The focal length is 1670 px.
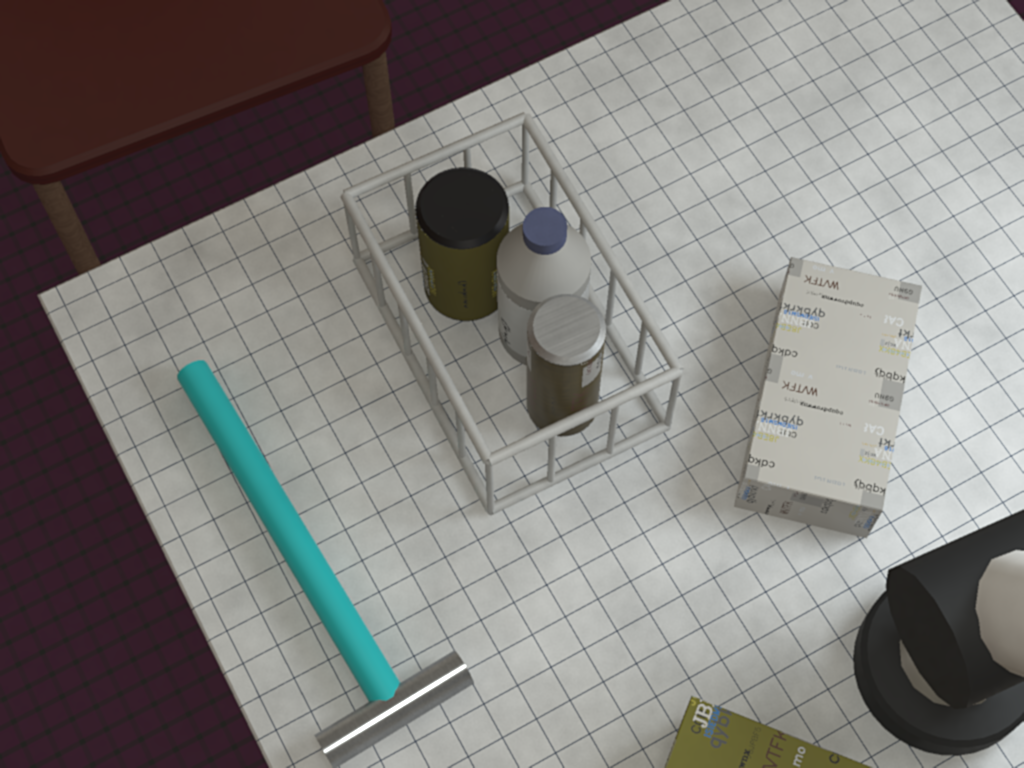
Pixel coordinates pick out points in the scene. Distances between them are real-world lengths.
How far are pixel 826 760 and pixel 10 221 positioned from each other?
153.4 cm

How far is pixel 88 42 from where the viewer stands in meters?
1.801

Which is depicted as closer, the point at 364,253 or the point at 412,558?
the point at 412,558

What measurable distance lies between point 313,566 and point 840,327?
0.411m

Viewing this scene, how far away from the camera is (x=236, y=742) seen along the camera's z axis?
1951mm

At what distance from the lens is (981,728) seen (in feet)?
3.616

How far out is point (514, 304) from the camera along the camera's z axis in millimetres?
1168

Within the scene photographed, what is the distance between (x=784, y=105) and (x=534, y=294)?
327mm

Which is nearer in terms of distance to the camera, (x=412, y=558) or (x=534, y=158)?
(x=412, y=558)

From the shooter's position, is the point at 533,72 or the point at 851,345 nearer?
the point at 851,345

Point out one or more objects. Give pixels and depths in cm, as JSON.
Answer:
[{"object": "bottle", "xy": [537, 272], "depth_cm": 113.7}]

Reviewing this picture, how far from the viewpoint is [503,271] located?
3.788 feet

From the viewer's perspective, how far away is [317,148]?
2.283 m

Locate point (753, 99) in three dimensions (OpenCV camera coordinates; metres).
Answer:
(0.195, -0.230, 1.346)

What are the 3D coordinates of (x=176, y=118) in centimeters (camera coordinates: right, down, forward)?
(-35.5, -28.1, 176.1)

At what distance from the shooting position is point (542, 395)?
116.5 centimetres

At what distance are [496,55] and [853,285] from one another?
123.0cm

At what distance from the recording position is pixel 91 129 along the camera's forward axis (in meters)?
1.755
